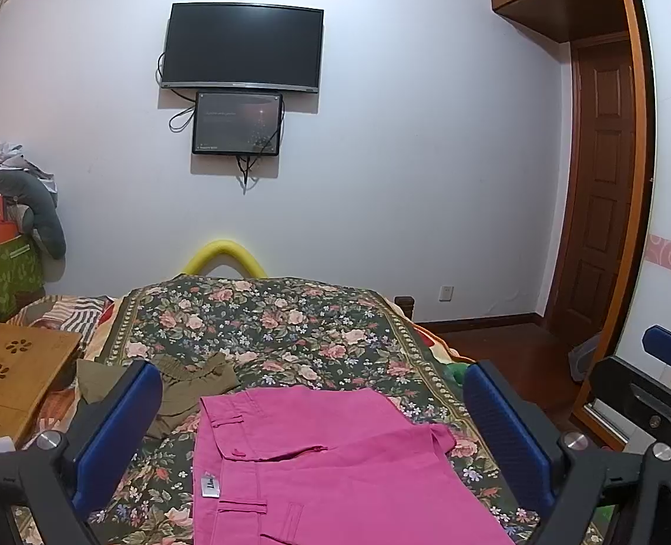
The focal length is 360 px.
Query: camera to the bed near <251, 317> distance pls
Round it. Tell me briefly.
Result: 0.9 m or so.
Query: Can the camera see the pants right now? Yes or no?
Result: Yes.
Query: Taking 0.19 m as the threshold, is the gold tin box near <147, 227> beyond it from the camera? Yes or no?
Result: I'd need a view that shows the gold tin box, and this one doesn't.
